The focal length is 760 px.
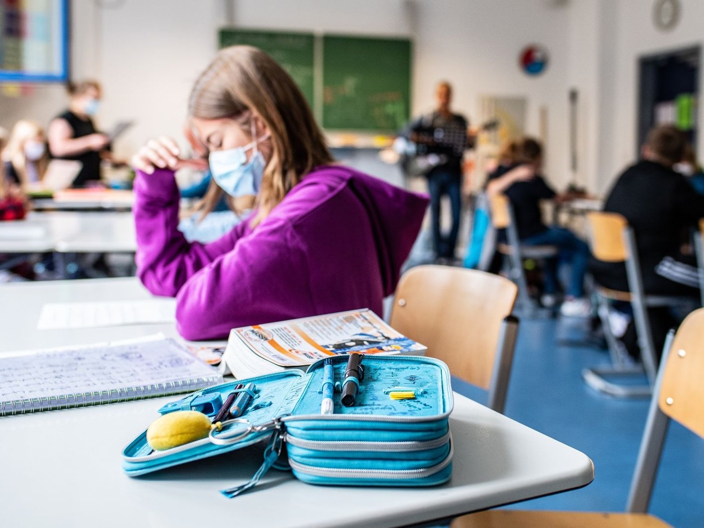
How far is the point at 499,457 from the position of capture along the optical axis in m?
0.76

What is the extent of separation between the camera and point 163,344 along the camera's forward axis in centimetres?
116

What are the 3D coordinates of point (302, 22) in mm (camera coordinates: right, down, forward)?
(-486, -2390, 7556)

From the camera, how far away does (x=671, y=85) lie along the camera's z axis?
22.7 feet

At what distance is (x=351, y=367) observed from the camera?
0.80 m

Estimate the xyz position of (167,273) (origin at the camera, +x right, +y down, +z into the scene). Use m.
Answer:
(-0.38, 0.02, 1.57)

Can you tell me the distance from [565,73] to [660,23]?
1544mm

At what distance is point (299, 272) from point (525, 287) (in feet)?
12.1

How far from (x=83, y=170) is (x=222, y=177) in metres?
3.93

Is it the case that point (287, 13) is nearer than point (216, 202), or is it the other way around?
point (216, 202)

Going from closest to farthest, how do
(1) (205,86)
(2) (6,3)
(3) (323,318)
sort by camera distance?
1. (3) (323,318)
2. (1) (205,86)
3. (2) (6,3)

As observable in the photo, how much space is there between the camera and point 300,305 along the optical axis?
1.24 metres

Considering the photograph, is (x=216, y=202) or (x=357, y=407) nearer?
(x=357, y=407)

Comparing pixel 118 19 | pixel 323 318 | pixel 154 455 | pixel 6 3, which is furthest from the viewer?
pixel 118 19

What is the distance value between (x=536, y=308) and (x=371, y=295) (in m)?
3.55

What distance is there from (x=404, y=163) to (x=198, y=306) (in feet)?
20.1

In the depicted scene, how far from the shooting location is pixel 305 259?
1230 millimetres

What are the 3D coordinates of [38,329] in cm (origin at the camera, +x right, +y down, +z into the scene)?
(-55, 11, 136)

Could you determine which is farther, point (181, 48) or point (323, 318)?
point (181, 48)

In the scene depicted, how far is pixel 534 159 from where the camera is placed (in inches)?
200

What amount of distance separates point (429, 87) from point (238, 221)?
6143mm

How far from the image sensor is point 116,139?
720cm

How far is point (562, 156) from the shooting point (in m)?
8.17
